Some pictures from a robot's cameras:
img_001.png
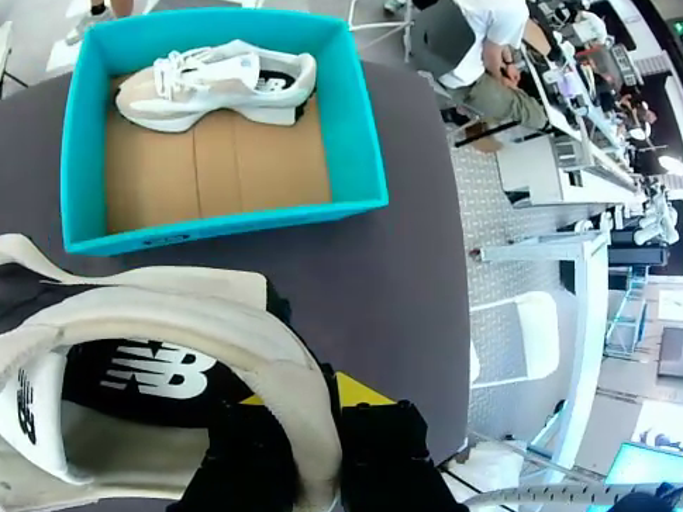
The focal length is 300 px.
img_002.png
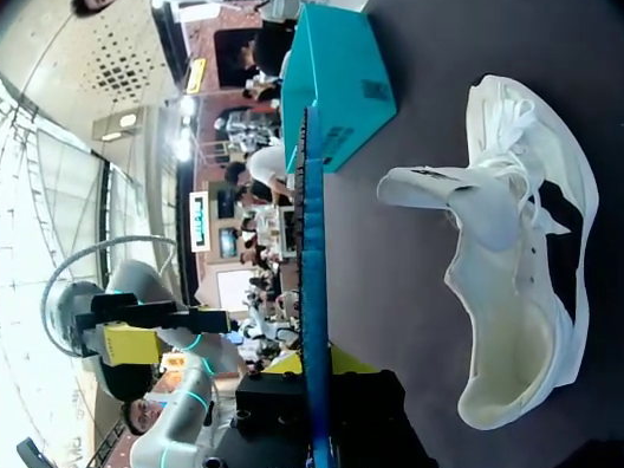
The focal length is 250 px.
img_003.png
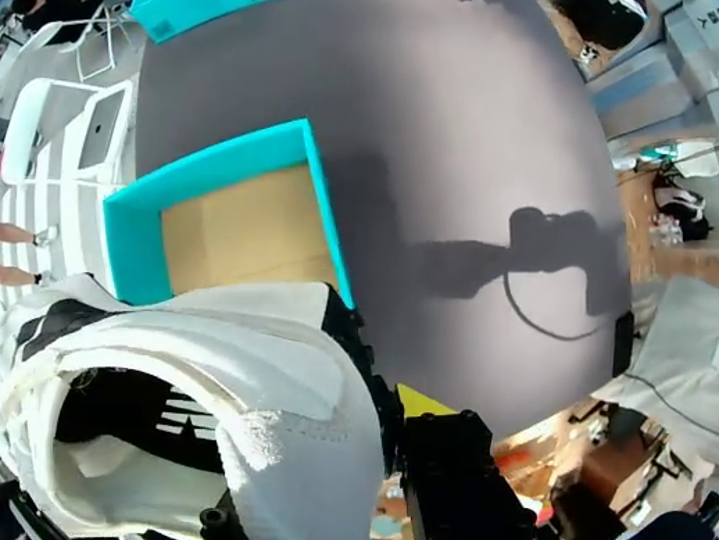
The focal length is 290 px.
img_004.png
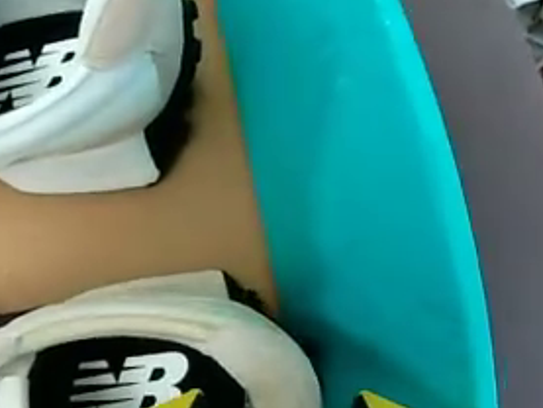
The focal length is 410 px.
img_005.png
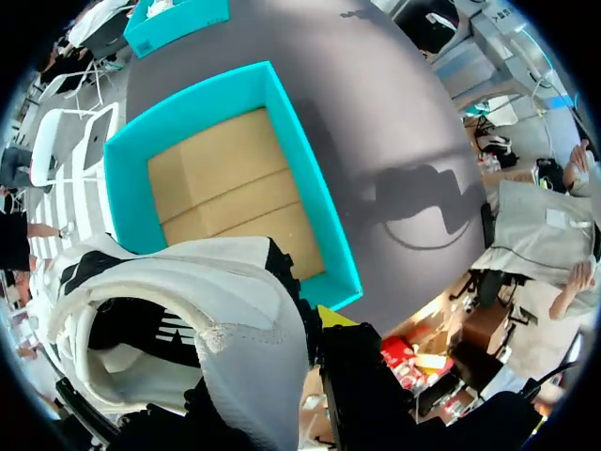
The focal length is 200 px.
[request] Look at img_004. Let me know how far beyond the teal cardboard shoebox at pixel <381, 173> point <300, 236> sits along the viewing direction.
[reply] That's about 2.3 inches.
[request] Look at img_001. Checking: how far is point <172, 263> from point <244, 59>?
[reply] My estimate is 11.7 inches.
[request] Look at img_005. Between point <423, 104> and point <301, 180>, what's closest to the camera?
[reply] The closer one is point <301, 180>.
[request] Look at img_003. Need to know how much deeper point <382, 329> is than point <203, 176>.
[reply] 4.1 inches farther.
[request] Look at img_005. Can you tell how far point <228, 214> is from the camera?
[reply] About 13.8 inches.
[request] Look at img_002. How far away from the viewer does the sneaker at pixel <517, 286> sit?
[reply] Around 3.8 inches.
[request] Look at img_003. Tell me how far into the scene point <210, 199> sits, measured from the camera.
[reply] I'd estimate 16.3 inches.
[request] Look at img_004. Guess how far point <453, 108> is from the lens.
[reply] About 11.3 inches from the camera.
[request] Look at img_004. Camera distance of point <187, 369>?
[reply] About 5.9 inches.
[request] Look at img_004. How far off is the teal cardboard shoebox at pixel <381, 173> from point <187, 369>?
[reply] Just about 4.1 inches.
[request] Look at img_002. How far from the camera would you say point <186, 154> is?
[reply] Roughly 226.3 inches from the viewpoint.
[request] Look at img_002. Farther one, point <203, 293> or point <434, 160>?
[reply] Point <203, 293> is further away.
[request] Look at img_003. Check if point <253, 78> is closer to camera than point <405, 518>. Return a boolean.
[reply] True
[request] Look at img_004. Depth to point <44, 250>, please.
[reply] It's about 7.2 inches away.
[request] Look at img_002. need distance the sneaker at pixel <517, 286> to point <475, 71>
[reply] About 10.0 inches, straight-line.
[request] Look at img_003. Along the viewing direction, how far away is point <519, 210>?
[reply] Estimated at 17.7 inches.
